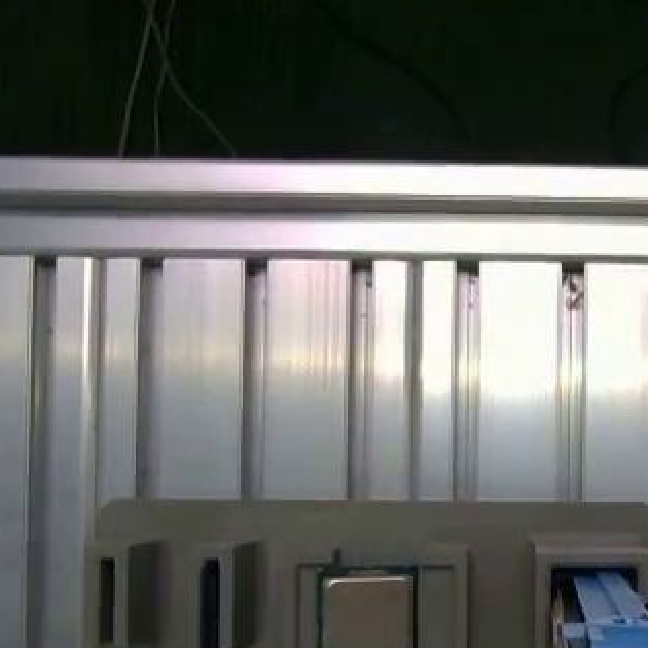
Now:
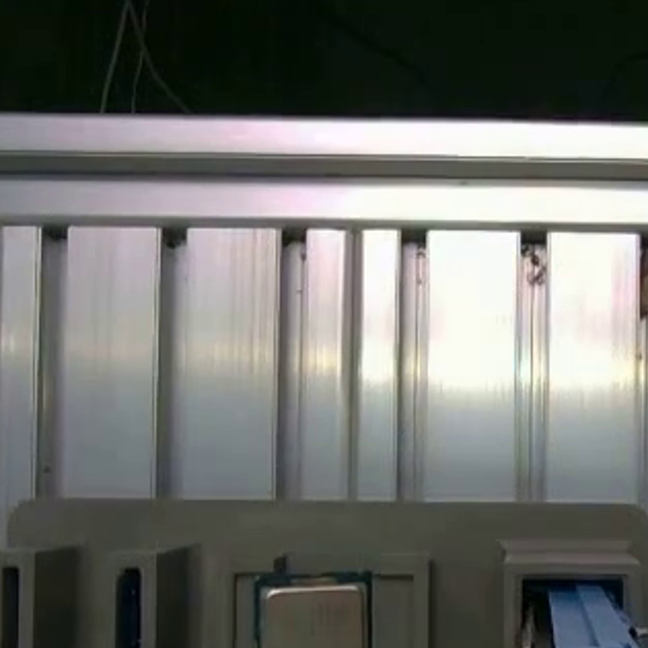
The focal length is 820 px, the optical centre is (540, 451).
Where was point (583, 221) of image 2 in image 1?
[616, 253]
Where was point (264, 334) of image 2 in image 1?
[336, 353]
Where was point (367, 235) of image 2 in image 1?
[426, 265]
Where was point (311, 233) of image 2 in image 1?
[377, 264]
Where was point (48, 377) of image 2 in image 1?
[145, 391]
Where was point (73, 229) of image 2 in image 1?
[168, 260]
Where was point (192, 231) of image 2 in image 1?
[272, 262]
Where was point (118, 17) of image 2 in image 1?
[142, 32]
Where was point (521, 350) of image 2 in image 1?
[561, 367]
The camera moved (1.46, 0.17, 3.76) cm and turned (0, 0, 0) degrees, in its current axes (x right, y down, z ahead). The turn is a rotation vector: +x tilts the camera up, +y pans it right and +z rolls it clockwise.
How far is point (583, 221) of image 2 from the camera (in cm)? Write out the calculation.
Match in image 1: (616, 253)
Lens distortion: small
Corrected for the turn = (616, 253) rotated by (0, 0, 0) degrees = (616, 253)
Shift in x = 616 - 583 = 33 px
Pixels from centre = 616 - 540 = 76 px
Depth = (focal length · move right - pixels from centre · move ahead) / shift = (820 · 1.46 - 76 · 3.76) / 33 = (1197.2 - 285.76) / 33 = 911.44 / 33 = 27.6 cm
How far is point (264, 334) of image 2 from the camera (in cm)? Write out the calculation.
Match in image 1: (336, 353)
Lens distortion: small
Corrected for the turn = (336, 353) rotated by (0, 0, 0) degrees = (336, 353)
Shift in x = 336 - 264 = 72 px
Pixels from centre = 336 - 540 = -204 px
Depth = (focal length · move right - pixels from centre · move ahead) / shift = (820 · 1.46 - (-204) · 3.76) / 72 = (1197.2 - (-767.04)) / 72 = 1964.24 / 72 = 27.3 cm
